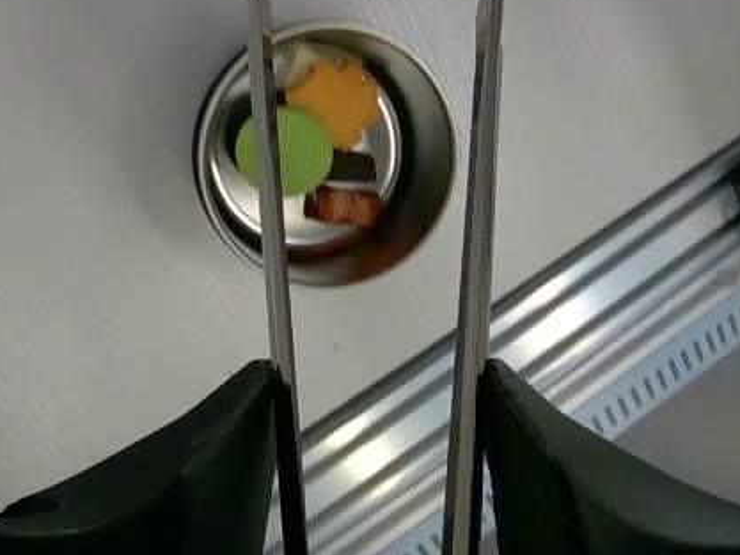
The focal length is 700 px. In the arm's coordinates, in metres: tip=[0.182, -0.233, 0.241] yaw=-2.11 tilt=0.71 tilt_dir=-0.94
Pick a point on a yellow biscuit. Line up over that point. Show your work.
Yellow biscuit: at (336, 91)
Spot straight below the gripper: (245, 234)
Offset right in the picture ~ 0.042 m
Offset up in the picture ~ 0.068 m
Picture right, in the arm's axes = (cos(yaw), sin(yaw)) = (cos(-2.11), sin(-2.11)) = (-0.513, -0.858)
Picture up, in the arm's axes = (-sin(yaw), cos(yaw)) = (0.858, -0.513)
Move = offset right * picture right + offset up * picture up = 0.042 * (-0.513, -0.858) + 0.068 * (0.858, -0.513) = (0.037, -0.071) m
Goal = tip + move = (0.182, -0.233) + (0.037, -0.071) = (0.219, -0.304) m
Distance to move = sqrt(0.037**2 + (-0.071)**2) = 0.080 m
Lined up already (within 0.02 m)? 0.080 >= 0.02, so no
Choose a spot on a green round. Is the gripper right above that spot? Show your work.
Green round: at (304, 139)
Spot straight below the gripper: (245, 234)
Offset right in the picture ~ 0.026 m
Offset up in the picture ~ 0.047 m
Picture right, in the arm's axes = (cos(yaw), sin(yaw)) = (cos(-2.11), sin(-2.11)) = (-0.513, -0.858)
Picture up, in the arm's axes = (-sin(yaw), cos(yaw)) = (0.858, -0.513)
Move = offset right * picture right + offset up * picture up = 0.026 * (-0.513, -0.858) + 0.047 * (0.858, -0.513) = (0.027, -0.046) m
Goal = tip + move = (0.182, -0.233) + (0.027, -0.046) = (0.209, -0.279) m
Distance to move = sqrt(0.027**2 + (-0.046)**2) = 0.053 m
Lined up (within 0.02 m)? 0.053 >= 0.02, so no
